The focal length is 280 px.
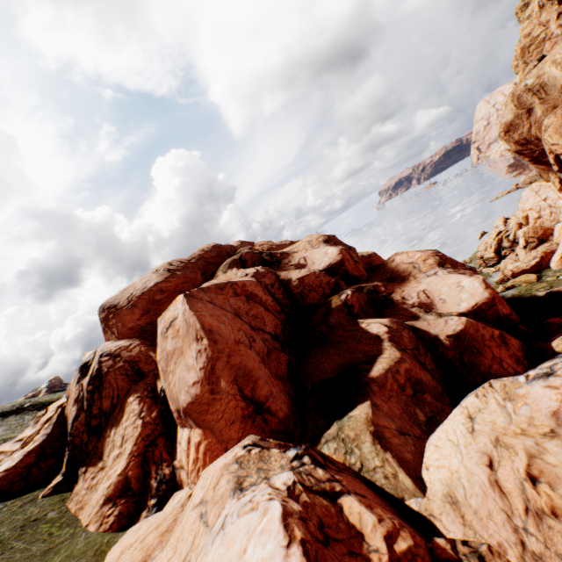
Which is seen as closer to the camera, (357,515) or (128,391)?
(357,515)

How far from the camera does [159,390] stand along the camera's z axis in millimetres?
25203

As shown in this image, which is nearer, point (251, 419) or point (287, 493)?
point (287, 493)

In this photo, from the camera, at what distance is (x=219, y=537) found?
8578 millimetres

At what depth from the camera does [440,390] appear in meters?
20.8

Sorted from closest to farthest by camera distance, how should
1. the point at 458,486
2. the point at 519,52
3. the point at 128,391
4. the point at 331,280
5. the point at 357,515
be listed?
the point at 357,515 → the point at 458,486 → the point at 128,391 → the point at 331,280 → the point at 519,52

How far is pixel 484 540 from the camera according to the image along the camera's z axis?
8602mm

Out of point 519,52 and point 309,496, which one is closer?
point 309,496

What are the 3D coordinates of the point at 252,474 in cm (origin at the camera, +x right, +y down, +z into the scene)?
(-107, 723, 1049)

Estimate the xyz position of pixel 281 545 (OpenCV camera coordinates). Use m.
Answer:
(0.01, 6.05, 6.42)

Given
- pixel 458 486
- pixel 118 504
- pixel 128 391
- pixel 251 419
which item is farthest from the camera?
pixel 128 391

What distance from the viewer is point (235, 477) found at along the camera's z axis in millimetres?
10586

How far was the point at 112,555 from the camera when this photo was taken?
50.9 ft

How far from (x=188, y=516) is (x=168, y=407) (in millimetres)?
14567

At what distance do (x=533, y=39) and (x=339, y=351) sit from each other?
78.6 m

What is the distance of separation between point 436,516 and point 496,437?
3591 millimetres

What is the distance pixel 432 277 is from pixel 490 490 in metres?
25.2

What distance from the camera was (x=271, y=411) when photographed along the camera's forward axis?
55.9 ft

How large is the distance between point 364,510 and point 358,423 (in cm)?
543

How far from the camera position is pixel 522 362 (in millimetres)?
23578

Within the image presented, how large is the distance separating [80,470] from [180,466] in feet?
36.4

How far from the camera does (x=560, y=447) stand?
8.44 m

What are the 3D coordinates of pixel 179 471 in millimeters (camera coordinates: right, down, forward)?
(-7551, 14220, 20922)
